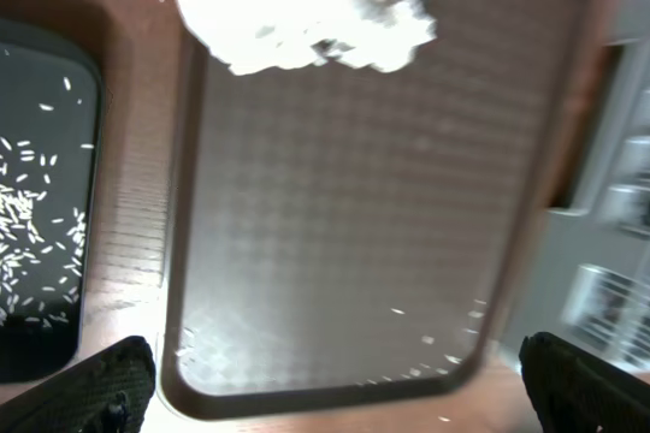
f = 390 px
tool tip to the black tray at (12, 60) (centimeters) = 23
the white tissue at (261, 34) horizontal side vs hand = left
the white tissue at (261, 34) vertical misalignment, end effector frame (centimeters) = up: 7
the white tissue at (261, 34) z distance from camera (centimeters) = 23
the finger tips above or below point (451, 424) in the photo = above
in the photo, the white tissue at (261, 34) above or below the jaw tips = above
